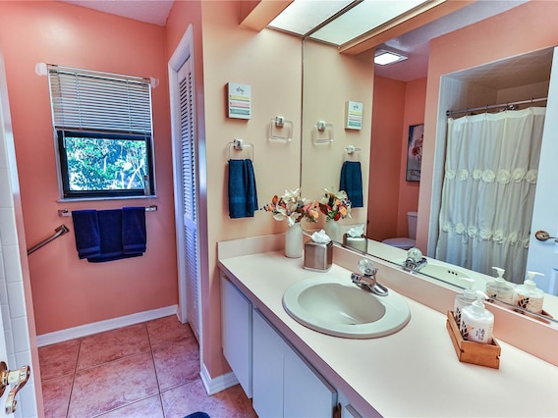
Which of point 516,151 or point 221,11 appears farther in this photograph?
point 221,11

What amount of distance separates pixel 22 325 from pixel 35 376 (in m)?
0.32

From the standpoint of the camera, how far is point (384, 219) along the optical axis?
1.40 metres

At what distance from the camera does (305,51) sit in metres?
1.75

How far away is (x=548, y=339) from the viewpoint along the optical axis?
0.78 meters

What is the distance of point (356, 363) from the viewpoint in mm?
781

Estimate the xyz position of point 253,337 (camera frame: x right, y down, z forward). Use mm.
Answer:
(-118, 615, 1328)

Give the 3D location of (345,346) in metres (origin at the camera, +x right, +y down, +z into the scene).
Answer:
(0.21, 0.43, 0.86)

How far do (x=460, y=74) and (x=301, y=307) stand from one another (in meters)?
1.08

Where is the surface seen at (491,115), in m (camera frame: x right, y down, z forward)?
(0.73, -0.32, 0.93)

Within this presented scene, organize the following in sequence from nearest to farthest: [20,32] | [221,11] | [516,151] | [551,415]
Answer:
[551,415]
[516,151]
[221,11]
[20,32]

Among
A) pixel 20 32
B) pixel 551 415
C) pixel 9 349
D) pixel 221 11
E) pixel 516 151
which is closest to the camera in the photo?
pixel 551 415

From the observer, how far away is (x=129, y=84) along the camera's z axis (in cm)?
227

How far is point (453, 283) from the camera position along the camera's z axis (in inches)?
41.2

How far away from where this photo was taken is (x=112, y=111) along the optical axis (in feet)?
7.38

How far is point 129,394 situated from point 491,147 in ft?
7.66

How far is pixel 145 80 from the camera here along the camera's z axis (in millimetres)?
2309

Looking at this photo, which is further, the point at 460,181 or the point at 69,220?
the point at 69,220

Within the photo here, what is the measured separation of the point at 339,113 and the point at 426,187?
0.74 meters

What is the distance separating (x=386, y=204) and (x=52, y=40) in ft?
8.32

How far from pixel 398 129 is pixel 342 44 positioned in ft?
2.38

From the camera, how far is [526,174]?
0.86 m
